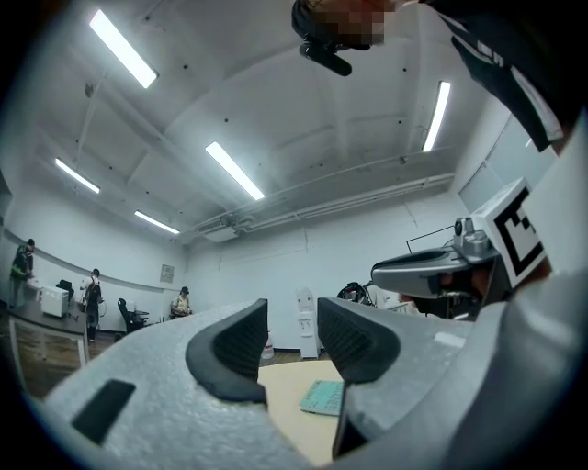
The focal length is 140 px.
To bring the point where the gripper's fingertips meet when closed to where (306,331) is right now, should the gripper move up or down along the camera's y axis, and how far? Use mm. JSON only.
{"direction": "down", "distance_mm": 1736}

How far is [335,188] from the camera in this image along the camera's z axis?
325.8cm

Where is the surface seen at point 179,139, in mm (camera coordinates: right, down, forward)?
(-1938, -1572, 1703)

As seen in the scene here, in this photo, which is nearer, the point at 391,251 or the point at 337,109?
the point at 337,109

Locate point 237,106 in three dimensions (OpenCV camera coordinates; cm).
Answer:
(-84.6, -187.2, 158.8)

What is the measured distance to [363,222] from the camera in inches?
112.46

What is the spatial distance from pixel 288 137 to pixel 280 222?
1725mm

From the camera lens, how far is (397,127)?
205.1 cm

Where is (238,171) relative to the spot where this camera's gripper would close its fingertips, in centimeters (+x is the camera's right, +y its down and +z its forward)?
(-77.4, -88.7, 165.3)

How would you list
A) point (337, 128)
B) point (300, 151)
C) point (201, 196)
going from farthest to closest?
point (201, 196)
point (300, 151)
point (337, 128)

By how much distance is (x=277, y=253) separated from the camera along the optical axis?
10.519 feet

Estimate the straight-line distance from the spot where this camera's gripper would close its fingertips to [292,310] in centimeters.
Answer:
288.7

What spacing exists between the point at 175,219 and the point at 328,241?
165.03 inches

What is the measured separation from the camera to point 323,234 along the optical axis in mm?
3040

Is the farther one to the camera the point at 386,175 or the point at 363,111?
the point at 386,175

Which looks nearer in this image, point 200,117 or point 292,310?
point 200,117

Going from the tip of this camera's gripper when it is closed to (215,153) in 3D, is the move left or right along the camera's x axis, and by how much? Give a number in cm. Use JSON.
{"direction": "left", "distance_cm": 97.3}

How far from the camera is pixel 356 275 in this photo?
247.3 centimetres

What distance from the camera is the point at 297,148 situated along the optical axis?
2.446m

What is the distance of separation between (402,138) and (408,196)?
1362 millimetres

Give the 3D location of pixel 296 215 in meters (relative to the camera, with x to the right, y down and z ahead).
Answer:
(0.047, -0.332, 2.831)

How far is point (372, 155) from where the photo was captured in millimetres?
2706

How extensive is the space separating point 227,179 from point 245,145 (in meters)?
0.901

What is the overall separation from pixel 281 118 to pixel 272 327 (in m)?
3.875

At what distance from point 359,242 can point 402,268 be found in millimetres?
2879

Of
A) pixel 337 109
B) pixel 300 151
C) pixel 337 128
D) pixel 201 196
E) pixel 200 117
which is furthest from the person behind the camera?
pixel 201 196

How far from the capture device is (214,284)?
3.426m
